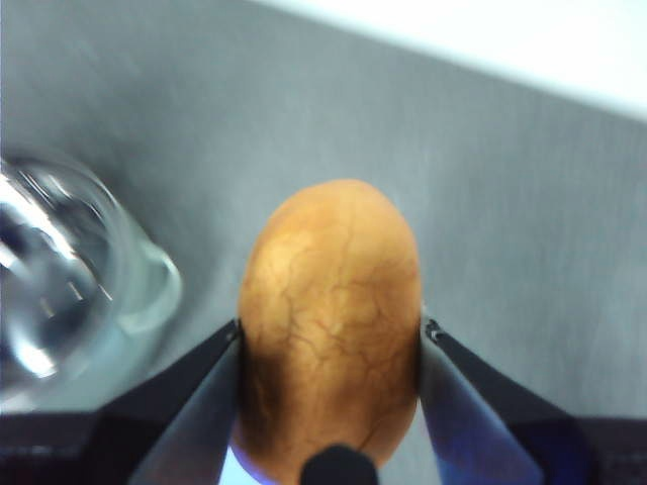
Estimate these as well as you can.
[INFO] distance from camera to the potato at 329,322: 101 mm
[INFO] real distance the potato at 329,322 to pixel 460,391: 31 mm
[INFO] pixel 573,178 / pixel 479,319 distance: 245 mm
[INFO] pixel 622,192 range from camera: 605 mm
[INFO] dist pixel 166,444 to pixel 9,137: 611 mm
